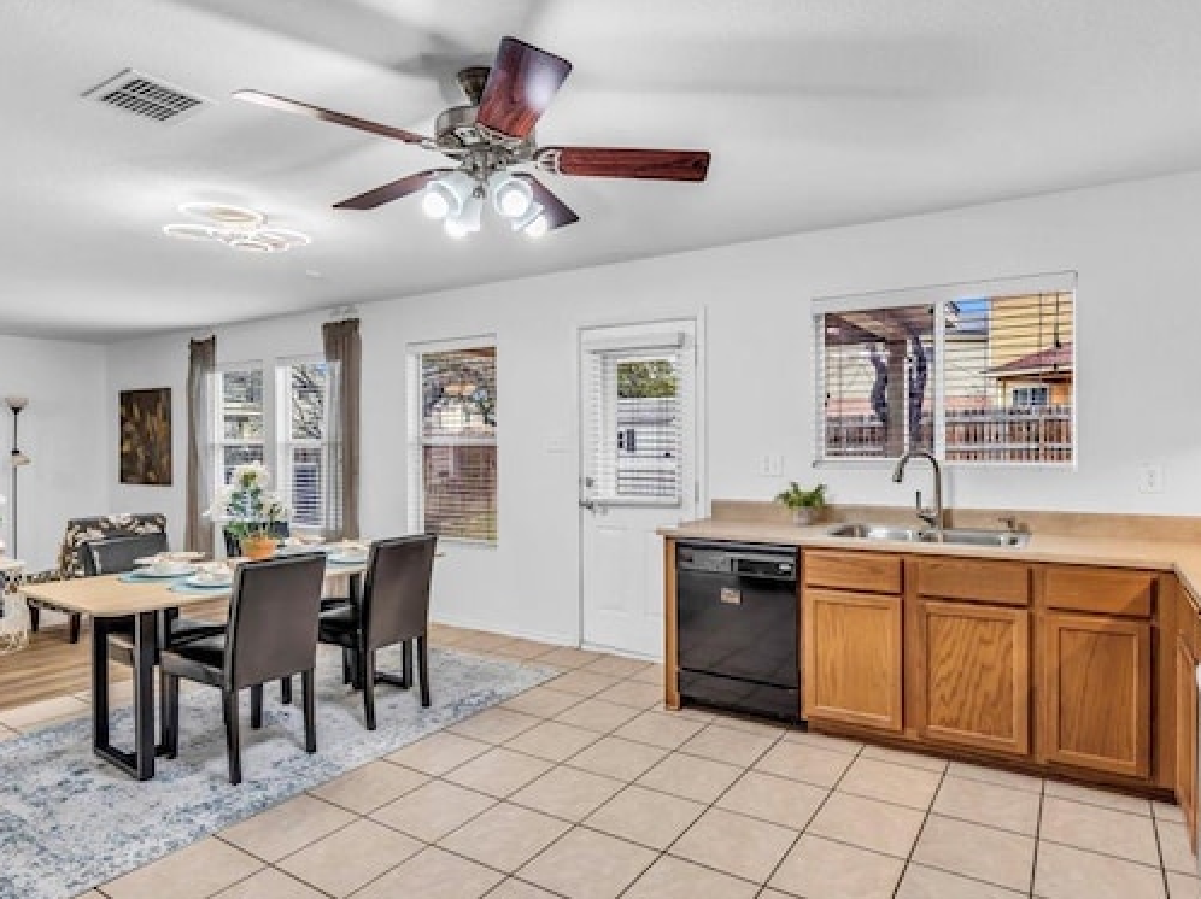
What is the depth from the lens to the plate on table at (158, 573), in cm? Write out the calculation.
Edge pixels: (127, 576), (196, 568)
Real size across the view ~ 29.2 cm
Size in the image = sqrt((196 - 127)**2 + (576 - 568)**2) = 69 px
Focal length ~ 790 px
Distance from the camera = focal length * real size / size in the image = 790 * 29.2 / 69 = 334.3 cm
